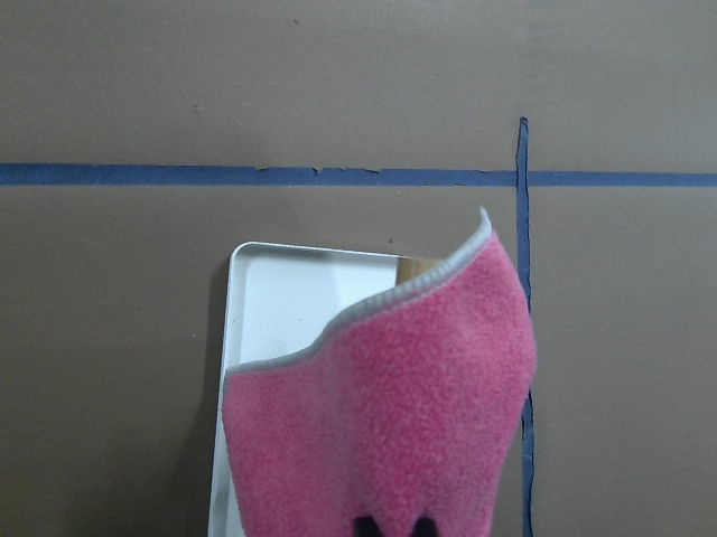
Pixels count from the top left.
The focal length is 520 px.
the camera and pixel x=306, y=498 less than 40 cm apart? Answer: Yep.
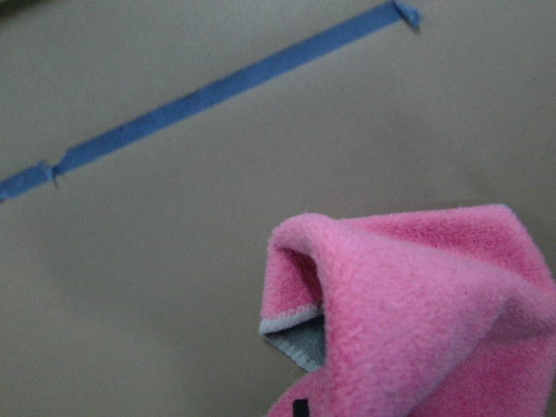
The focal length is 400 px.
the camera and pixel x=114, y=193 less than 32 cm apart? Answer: Yep.
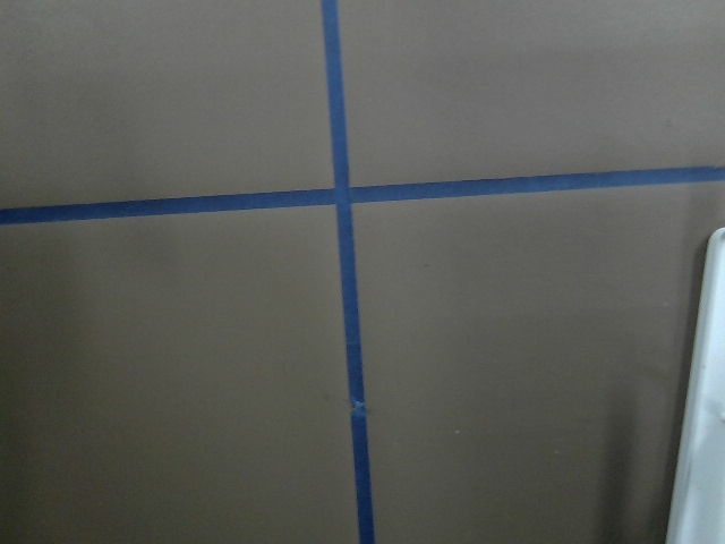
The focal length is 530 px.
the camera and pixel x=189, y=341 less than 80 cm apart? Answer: Yep.
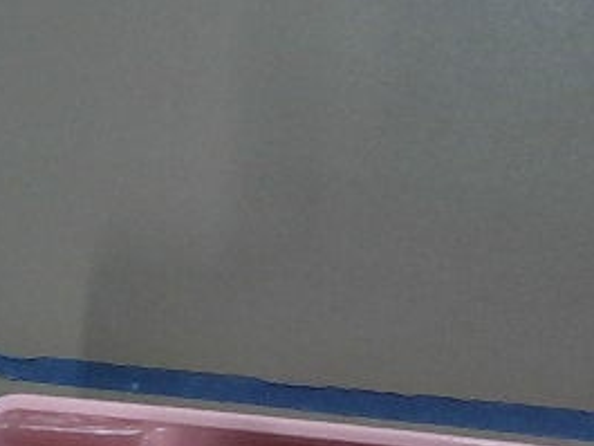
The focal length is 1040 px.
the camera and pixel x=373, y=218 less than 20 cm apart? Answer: Nope.
